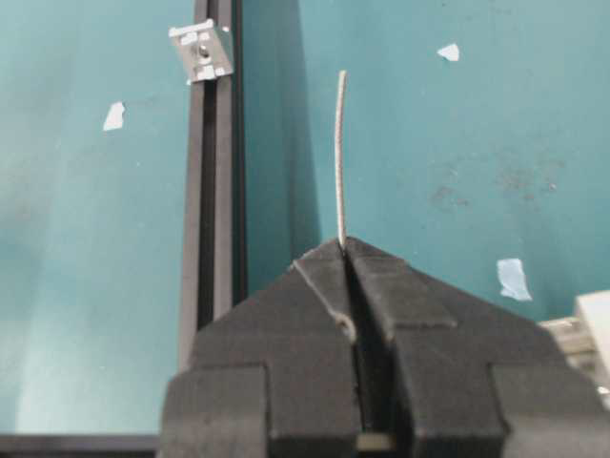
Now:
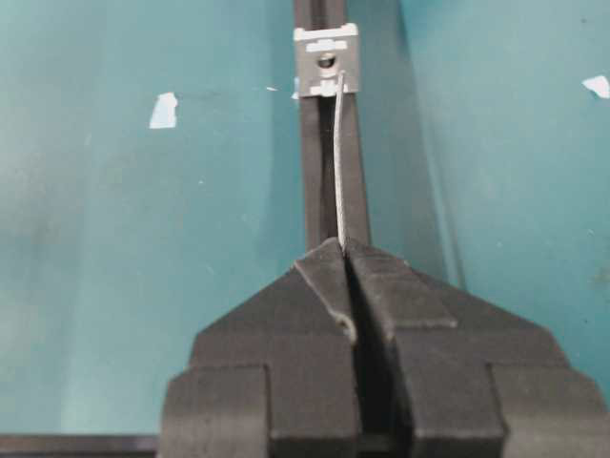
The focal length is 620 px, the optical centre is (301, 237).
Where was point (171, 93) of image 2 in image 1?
[120, 103]
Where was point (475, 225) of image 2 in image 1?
[344, 168]
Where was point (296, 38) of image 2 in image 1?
[171, 34]
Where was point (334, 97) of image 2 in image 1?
[215, 79]
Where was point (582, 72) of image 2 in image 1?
[437, 43]
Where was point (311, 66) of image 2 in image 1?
[189, 56]
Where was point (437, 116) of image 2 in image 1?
[321, 92]
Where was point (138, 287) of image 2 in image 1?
[89, 243]
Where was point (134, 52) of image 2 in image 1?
[96, 78]
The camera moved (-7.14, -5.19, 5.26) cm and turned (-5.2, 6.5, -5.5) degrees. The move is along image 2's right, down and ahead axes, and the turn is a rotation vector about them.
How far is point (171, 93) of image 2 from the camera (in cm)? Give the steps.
Same point in image 1: (120, 103)
Lens distortion: small
Without the rotation = (120, 103) rotated by (5.2, -6.5, 5.5) degrees = (53, 14)
Disparity in x = 53 - 171 = -118 px
Pixels from centre = 53 - 301 = -248 px
Depth = (focal length * move right - pixels from centre * move ahead) / disparity = (620 * (-7.14) - (-248) * 5.26) / (-118) = (-4426.8 - (-1304.48)) / (-118) = -3122.32 / (-118) = 26.5 cm
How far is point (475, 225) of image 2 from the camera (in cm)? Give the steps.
Same point in image 1: (344, 168)
Lens distortion: small
Without the rotation = (344, 168) rotated by (5.2, -6.5, 5.5) degrees = (283, 112)
Disparity in x = 283 - 475 = -192 px
Pixels from centre = 283 - 301 = -18 px
Depth = (focal length * move right - pixels from centre * move ahead) / disparity = (620 * (-7.14) - (-18) * 5.26) / (-192) = (-4426.8 - (-94.68)) / (-192) = -4332.12 / (-192) = 22.6 cm
